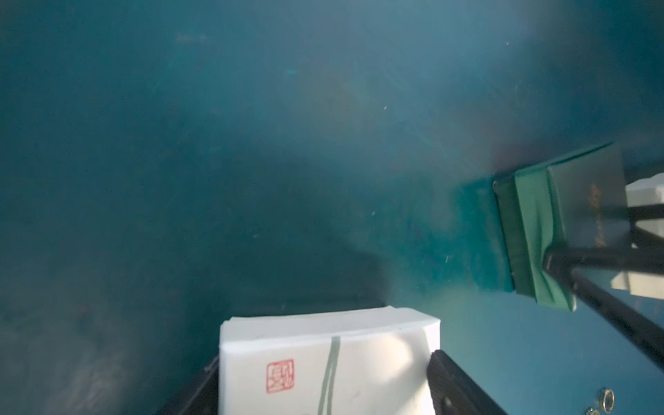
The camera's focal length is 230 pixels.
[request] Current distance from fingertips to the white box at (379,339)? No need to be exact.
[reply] 2 cm away.
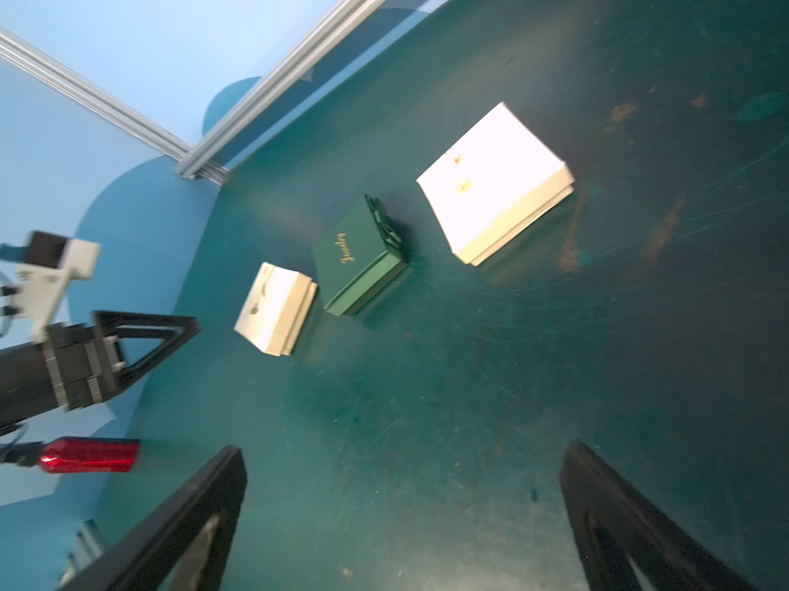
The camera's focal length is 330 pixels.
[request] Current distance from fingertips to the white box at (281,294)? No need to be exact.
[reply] 31 cm away.
